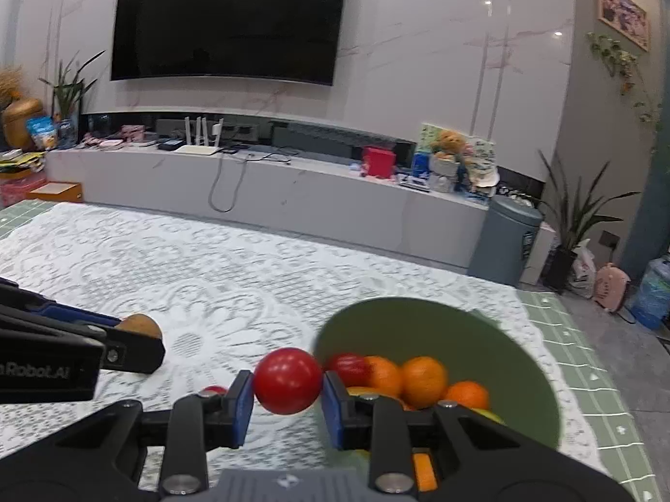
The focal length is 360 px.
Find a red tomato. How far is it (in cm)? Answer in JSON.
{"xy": [287, 379], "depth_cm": 13.5}
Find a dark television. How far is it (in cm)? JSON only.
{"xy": [271, 23], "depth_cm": 132.5}
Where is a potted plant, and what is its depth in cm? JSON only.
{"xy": [575, 213], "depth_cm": 136.6}
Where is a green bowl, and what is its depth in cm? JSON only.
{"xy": [397, 329], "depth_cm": 30.9}
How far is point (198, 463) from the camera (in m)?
0.063
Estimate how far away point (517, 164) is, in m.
1.499
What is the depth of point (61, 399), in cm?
8.9
